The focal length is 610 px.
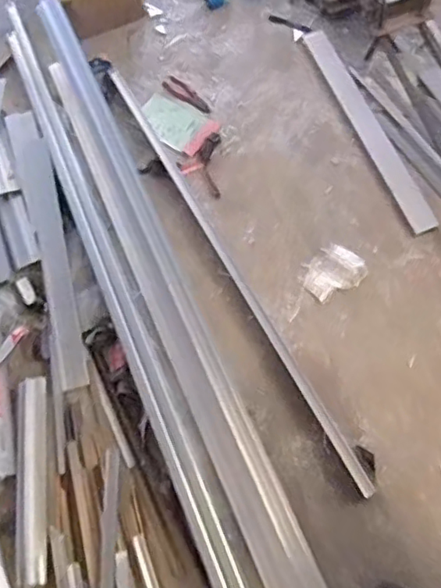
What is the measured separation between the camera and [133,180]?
1514 millimetres

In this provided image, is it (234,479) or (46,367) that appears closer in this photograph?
(234,479)

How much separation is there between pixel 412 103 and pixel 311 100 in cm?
26.2

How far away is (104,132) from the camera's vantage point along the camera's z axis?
1.54 m

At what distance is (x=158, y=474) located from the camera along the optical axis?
130.6 cm

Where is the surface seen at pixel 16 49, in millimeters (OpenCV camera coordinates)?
(-585, -703, 1771)

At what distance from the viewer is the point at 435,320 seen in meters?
1.37

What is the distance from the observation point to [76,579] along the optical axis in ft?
4.11

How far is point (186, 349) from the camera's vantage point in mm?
1383

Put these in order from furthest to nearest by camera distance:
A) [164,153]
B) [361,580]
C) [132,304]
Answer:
[164,153]
[132,304]
[361,580]

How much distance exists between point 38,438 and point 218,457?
1.307 feet

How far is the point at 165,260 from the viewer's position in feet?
4.79

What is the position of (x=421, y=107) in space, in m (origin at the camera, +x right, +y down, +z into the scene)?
(0.520, -0.484, 1.564)

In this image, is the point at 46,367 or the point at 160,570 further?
the point at 46,367

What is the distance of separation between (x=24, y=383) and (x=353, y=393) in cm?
74.1

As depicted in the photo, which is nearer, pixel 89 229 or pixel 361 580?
pixel 361 580

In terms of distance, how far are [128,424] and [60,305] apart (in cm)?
33.2

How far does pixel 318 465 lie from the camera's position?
1.28m

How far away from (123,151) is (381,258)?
68.3 cm

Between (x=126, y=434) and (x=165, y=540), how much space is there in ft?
0.76

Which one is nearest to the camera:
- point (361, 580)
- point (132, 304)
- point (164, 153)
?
point (361, 580)

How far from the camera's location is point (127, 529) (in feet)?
4.19

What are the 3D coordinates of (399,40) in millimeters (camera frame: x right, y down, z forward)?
(469, -664, 1583)
